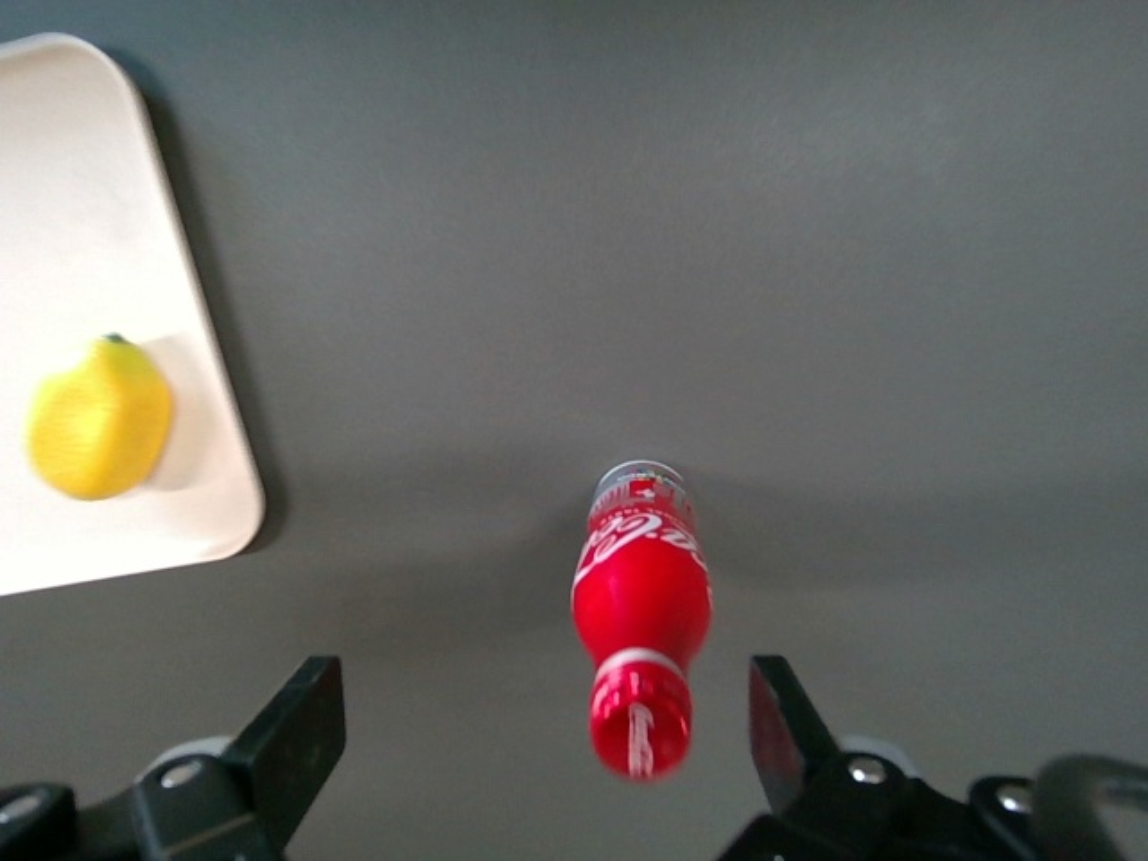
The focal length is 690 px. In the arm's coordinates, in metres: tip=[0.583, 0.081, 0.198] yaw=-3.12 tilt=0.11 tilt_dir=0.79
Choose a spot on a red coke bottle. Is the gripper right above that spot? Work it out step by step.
Red coke bottle: at (639, 600)
Spot straight below the gripper: (595, 456)
Gap right in the image ~ 0.023 m
Gap up in the image ~ -0.008 m
Image right, in the arm's axes = (cos(yaw), sin(yaw)) = (cos(-3.12), sin(-3.12)) = (-1.000, -0.022)
Image up, in the arm's axes = (-sin(yaw), cos(yaw)) = (0.022, -1.000)
Move = gap right * image right + gap up * image up = 0.023 * (-1.000, -0.022) + (-0.008) * (0.022, -1.000) = (-0.023, 0.007) m
Target = tip + move = (0.583, 0.081) + (-0.023, 0.007) = (0.560, 0.088) m
Distance to move = sqrt((-0.023)**2 + 0.007**2) = 0.024 m
Lined up (within 0.02 m)? 0.024 >= 0.02, so no
